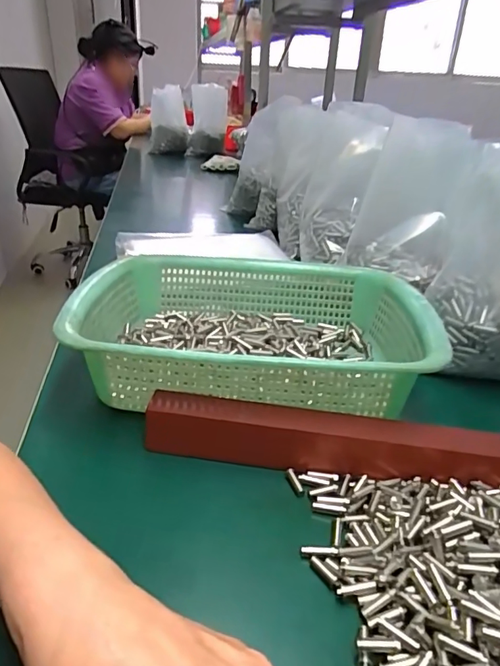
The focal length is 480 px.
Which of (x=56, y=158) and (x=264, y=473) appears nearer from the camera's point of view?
(x=264, y=473)

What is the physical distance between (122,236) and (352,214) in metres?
0.333

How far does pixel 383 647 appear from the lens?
0.745 feet

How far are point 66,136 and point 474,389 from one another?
2.239m

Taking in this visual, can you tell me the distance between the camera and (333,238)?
657mm

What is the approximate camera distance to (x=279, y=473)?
1.122 ft

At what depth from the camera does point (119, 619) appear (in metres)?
0.165

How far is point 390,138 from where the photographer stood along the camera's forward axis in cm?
57.5

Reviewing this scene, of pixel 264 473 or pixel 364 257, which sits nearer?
pixel 264 473

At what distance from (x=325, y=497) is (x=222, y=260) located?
0.956 feet

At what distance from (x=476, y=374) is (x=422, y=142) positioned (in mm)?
282

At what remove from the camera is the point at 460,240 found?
0.507 meters

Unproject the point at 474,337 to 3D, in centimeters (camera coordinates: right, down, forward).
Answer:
(20.5, 0.5, 43.8)

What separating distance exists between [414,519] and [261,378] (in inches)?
5.21

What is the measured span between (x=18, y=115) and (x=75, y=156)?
0.901 ft

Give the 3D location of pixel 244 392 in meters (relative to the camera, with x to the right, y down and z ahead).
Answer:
(-0.004, 0.044, 0.352)

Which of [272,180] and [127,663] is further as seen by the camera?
[272,180]

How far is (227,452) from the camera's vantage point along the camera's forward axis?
1.126ft

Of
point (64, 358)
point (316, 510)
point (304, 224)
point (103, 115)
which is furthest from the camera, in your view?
point (103, 115)

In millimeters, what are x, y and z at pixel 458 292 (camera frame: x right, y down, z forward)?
(198, -38, 454)

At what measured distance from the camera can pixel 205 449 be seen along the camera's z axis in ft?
1.132

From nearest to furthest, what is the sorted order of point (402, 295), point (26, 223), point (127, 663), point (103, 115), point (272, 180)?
point (127, 663) < point (402, 295) < point (272, 180) < point (103, 115) < point (26, 223)

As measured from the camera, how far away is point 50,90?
7.524 feet
